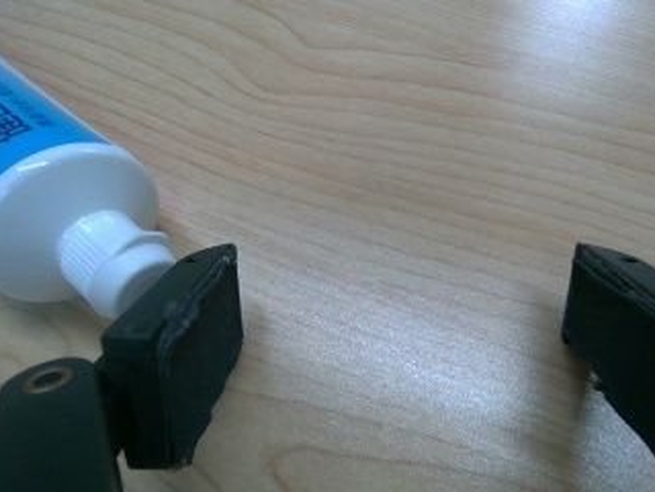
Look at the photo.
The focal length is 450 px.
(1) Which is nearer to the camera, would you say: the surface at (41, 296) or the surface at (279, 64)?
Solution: The surface at (41, 296).
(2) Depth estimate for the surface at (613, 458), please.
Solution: 8.7 centimetres.
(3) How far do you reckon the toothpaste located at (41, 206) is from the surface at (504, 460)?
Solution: 10.5 centimetres.
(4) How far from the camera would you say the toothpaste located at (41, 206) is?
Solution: 8.9 centimetres.
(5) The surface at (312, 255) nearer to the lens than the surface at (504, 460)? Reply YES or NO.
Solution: NO.
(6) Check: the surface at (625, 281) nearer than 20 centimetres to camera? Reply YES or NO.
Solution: YES.
